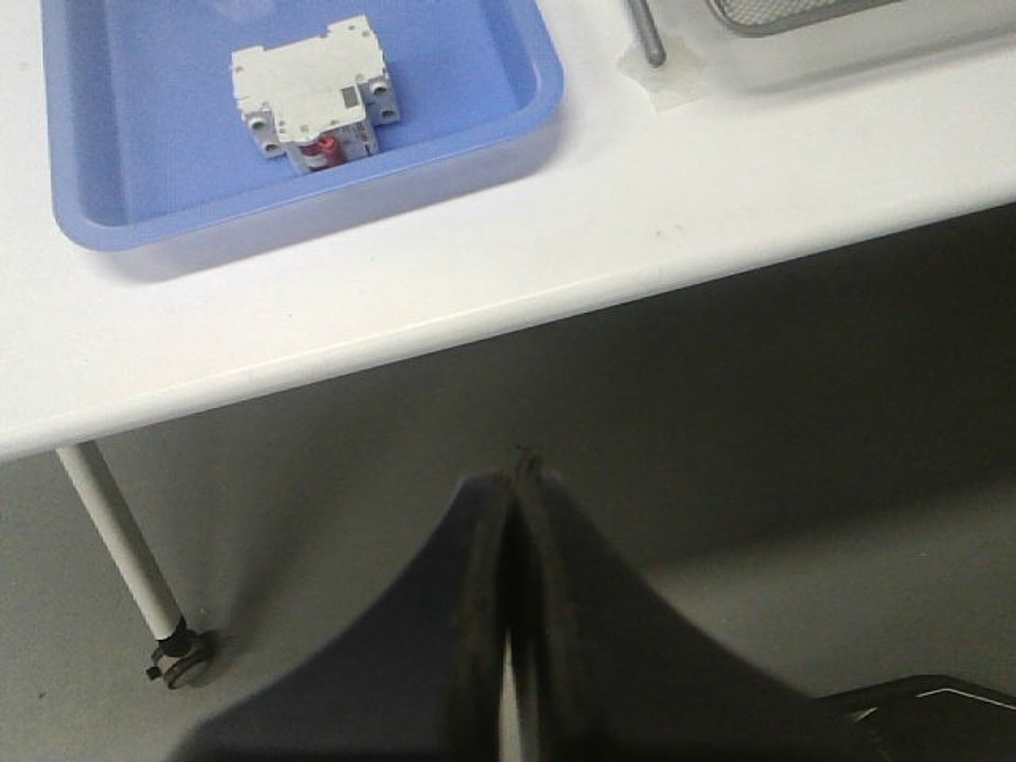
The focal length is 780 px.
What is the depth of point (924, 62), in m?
0.414
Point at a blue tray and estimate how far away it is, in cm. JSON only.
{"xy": [153, 154], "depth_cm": 42.2}
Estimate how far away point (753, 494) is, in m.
1.112
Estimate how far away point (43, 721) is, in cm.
108.0
